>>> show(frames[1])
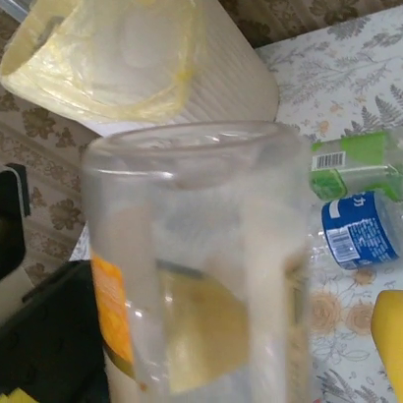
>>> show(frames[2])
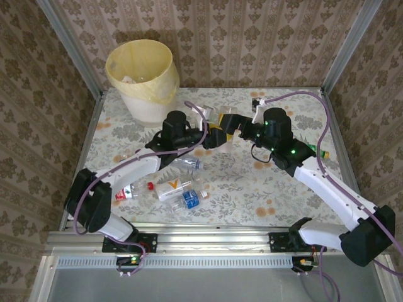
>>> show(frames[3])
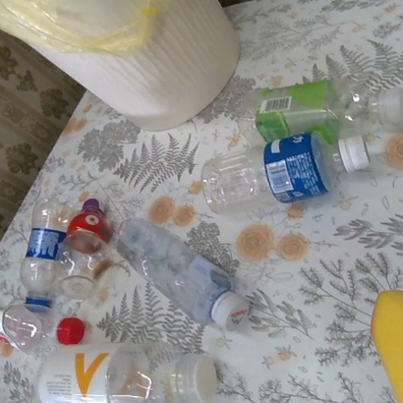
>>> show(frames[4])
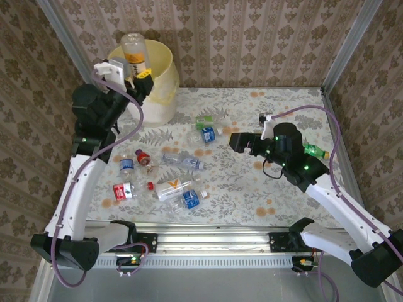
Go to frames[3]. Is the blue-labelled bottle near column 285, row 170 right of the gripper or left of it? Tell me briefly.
I'd say right.
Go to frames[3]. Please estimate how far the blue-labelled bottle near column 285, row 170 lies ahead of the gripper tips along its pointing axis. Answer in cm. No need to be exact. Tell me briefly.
25 centimetres or so.
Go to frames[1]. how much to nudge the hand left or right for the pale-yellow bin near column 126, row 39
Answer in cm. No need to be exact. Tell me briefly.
Looks like 5 centimetres left.
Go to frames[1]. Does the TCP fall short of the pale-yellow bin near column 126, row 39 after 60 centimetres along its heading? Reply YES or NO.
NO
